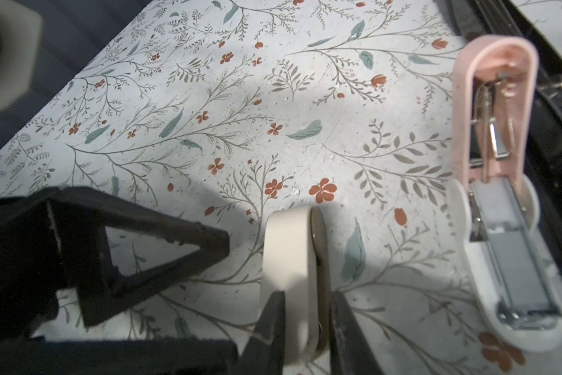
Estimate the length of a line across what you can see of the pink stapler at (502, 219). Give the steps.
Actual size ~ 11.0 cm
Endpoints: (482, 36), (516, 347)
Apparent size = sqrt((516 - 482)**2 + (347 - 36)**2) = 313 px
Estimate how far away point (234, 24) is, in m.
0.303
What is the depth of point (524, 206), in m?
0.102
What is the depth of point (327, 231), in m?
0.144
